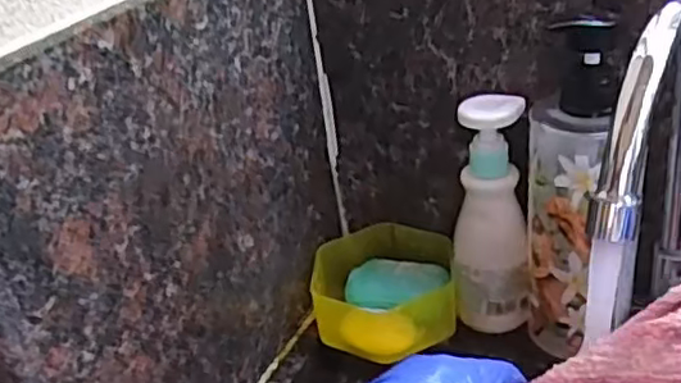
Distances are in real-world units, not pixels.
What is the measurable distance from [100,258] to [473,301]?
0.28 metres

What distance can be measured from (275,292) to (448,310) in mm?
136

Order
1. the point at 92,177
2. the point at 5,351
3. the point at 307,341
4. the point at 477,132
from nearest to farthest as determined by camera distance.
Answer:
the point at 5,351 → the point at 92,177 → the point at 477,132 → the point at 307,341

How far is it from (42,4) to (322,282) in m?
0.32

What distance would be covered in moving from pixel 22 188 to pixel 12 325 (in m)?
0.07

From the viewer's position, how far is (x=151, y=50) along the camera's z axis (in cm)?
44.5

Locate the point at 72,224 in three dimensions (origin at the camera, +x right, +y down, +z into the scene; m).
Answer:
(-0.138, 0.018, 0.407)

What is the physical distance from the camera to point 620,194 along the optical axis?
0.34 meters

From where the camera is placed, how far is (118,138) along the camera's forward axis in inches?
16.84

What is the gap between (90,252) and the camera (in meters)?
0.42

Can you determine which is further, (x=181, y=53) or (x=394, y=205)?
(x=394, y=205)

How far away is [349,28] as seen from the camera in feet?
1.95

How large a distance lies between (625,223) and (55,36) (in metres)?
0.29

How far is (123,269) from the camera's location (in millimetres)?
442

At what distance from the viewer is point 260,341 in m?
0.58

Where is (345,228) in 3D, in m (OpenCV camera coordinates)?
(0.005, 0.033, 0.681)

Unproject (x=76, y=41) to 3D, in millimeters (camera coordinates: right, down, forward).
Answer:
(-131, -74, 397)

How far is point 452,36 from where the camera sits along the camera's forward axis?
0.56 meters

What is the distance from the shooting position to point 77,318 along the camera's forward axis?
41.4cm

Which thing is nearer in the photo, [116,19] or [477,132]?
[116,19]

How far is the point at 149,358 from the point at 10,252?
126mm

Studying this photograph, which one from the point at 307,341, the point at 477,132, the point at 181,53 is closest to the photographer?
the point at 181,53
